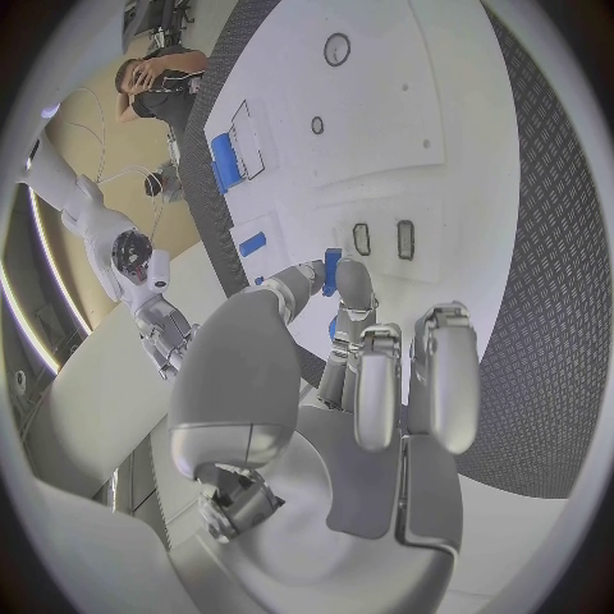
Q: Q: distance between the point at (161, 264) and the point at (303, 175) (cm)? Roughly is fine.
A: 23 centimetres
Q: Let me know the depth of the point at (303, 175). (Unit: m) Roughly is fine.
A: About 0.15 metres from the camera.
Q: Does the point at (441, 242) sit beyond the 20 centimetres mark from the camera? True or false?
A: false
